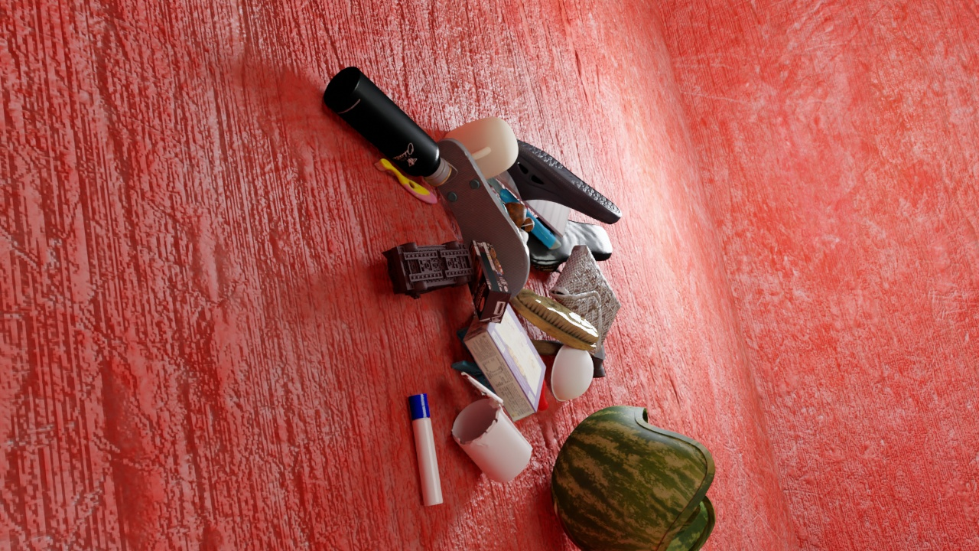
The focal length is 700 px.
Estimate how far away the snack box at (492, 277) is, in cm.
101.4
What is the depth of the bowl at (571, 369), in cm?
124.8
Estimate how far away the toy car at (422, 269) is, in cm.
93.4
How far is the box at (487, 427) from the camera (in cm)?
94.4
